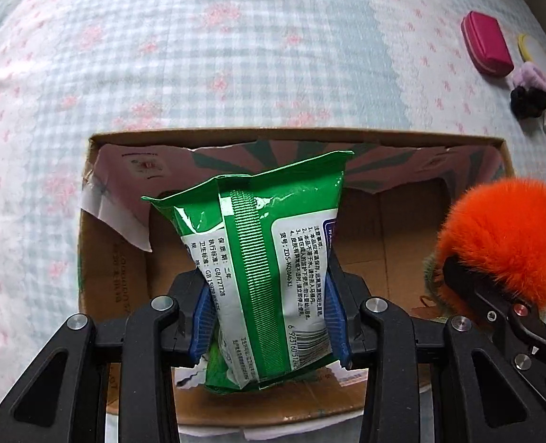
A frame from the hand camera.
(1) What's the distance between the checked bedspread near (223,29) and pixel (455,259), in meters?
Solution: The distance is about 0.314 meters.
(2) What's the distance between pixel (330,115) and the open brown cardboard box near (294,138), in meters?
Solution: The distance is about 0.127 meters.
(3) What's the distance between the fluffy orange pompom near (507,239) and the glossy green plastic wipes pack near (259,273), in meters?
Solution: The distance is about 0.096 meters.
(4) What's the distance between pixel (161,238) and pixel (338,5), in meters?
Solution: The distance is about 0.343 meters.
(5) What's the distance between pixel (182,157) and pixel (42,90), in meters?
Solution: The distance is about 0.254 meters.
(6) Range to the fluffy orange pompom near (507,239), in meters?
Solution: Approximately 0.087 meters.
